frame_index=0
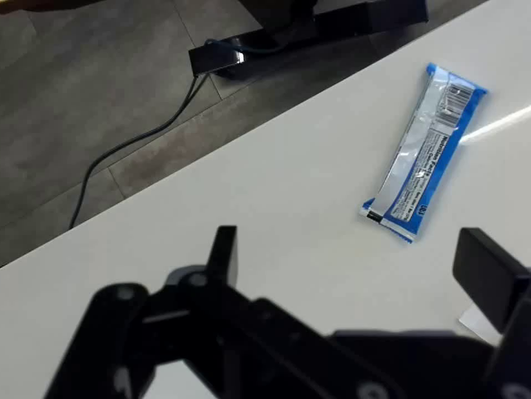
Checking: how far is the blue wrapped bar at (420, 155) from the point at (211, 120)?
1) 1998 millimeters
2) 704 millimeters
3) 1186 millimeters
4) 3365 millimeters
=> 3
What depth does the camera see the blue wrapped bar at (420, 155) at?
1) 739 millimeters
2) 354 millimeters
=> 2
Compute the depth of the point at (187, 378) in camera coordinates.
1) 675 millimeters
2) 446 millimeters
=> 2
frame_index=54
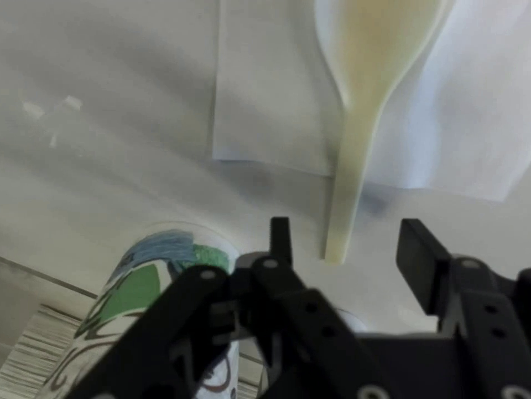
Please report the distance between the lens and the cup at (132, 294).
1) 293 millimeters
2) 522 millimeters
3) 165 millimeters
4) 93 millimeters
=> 3
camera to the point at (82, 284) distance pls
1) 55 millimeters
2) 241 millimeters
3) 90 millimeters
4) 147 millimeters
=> 2
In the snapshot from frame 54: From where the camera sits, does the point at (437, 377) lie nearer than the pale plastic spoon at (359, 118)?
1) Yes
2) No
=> 1
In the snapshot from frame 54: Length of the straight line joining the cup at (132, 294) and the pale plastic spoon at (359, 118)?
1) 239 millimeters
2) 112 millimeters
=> 2
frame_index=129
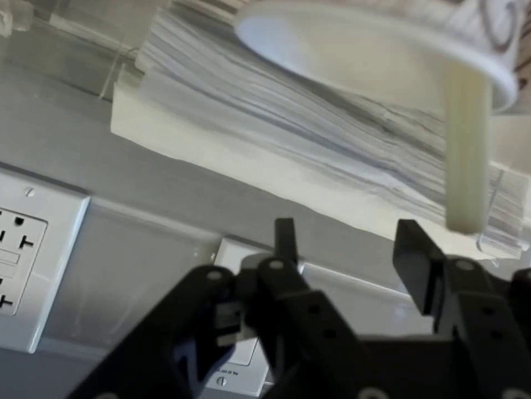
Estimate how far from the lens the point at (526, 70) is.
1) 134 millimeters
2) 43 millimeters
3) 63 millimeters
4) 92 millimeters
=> 1
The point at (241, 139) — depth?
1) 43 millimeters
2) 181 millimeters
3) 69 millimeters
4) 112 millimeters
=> 2
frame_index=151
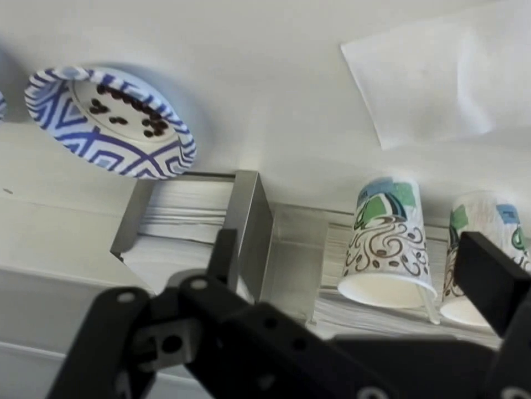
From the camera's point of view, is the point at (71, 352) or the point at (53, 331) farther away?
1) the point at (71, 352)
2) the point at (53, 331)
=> 2
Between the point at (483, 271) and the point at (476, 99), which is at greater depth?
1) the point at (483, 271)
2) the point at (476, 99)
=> 2
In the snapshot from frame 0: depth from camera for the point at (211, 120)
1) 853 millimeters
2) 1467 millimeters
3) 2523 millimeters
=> 2
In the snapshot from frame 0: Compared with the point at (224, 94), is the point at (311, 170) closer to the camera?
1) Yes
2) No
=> 1
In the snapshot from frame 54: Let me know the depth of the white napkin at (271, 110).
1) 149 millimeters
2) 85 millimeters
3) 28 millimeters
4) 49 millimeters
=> 1
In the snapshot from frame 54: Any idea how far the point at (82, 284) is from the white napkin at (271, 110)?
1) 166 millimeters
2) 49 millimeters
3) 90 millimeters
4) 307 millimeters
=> 1
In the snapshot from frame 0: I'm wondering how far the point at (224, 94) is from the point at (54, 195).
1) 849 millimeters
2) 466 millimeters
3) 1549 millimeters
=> 1
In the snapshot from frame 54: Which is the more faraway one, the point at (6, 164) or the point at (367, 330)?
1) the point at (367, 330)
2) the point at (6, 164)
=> 1
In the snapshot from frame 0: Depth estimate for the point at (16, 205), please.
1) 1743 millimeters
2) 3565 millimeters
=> 1
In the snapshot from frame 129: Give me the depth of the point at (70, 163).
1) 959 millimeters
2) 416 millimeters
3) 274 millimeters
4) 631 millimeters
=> 3
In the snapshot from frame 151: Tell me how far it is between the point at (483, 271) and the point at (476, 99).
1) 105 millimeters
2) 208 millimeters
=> 2
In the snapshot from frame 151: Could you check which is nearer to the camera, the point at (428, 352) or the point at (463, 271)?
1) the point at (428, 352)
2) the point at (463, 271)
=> 1
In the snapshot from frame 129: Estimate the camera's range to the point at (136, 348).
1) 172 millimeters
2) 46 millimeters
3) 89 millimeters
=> 3
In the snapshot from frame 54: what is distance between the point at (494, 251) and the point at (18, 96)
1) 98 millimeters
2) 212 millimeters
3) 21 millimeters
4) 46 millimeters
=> 2
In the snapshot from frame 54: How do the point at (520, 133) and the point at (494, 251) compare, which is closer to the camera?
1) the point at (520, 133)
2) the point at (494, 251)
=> 1
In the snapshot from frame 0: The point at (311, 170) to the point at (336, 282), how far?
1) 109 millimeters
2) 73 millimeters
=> 1
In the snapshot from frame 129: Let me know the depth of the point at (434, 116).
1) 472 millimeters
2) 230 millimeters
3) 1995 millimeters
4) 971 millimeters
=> 2
